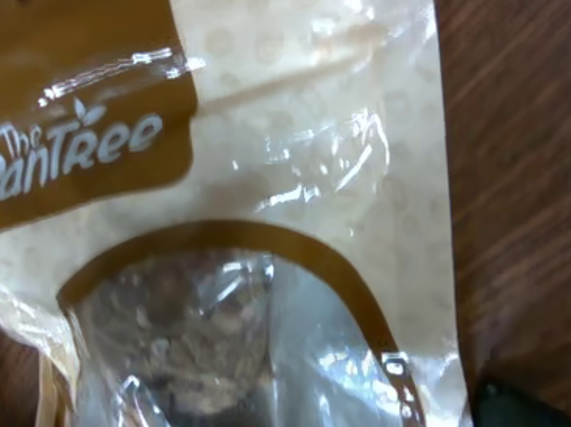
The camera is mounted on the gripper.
sideways alignment to the packet near x=172, y=184	left by 1.3 cm
the packet near x=172, y=184 z distance from camera	10.3 cm
Up or down in image to aim the fingers at the packet near x=172, y=184	up
